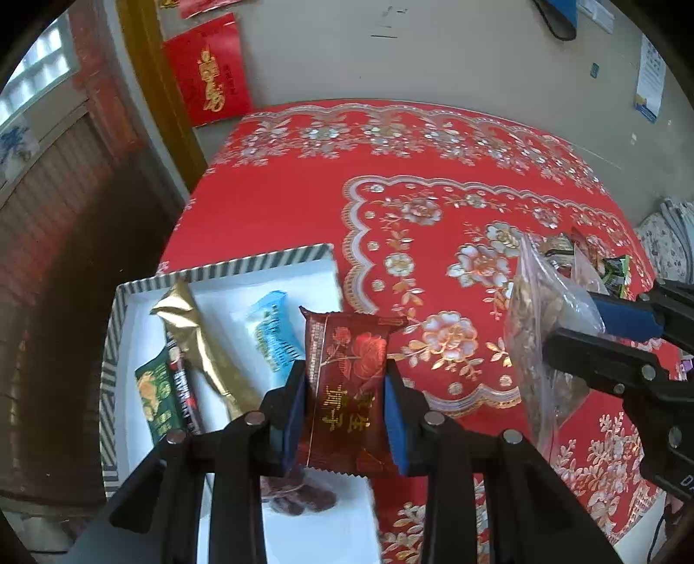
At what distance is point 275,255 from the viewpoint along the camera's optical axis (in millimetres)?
208

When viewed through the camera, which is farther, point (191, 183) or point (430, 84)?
point (191, 183)

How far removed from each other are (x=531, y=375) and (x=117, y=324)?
31.7cm

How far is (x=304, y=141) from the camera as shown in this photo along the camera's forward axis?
1.190ft

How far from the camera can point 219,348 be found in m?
0.181

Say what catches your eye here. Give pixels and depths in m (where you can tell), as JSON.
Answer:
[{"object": "gold packet", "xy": [195, 330], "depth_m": 0.173}, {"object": "dark red snack packet", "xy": [347, 391], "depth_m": 0.103}, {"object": "clear bag", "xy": [542, 330]}, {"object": "blue packet", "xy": [273, 334], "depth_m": 0.185}, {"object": "green packet", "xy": [152, 391], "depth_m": 0.176}, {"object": "striped white box", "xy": [226, 267], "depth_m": 0.208}]

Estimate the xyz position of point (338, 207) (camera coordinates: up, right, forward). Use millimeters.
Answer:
(102, -5, 284)

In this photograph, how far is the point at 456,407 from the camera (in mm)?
183

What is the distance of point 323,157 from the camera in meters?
0.335

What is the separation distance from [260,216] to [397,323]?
0.751 feet

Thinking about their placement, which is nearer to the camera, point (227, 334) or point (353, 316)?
point (353, 316)

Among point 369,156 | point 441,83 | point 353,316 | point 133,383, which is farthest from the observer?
point 441,83

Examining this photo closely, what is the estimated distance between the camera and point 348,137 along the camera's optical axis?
363 mm

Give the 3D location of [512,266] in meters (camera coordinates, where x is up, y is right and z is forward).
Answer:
(0.035, 0.182, 0.244)

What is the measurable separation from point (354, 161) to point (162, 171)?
475 millimetres

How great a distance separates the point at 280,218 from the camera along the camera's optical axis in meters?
0.279

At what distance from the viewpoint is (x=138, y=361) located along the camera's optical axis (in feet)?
0.654

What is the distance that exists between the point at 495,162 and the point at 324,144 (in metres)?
0.279
